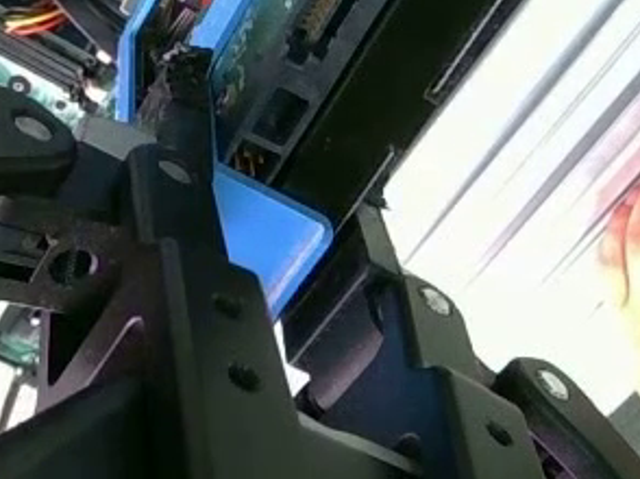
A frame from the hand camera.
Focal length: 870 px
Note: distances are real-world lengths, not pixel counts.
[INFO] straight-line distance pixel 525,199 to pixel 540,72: 7.2 cm
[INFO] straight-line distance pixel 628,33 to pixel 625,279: 13.1 cm
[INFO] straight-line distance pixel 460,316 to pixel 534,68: 35.0 cm
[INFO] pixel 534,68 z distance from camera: 45.3 cm
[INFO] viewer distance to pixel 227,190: 13.1 cm
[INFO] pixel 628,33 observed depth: 44.8 cm
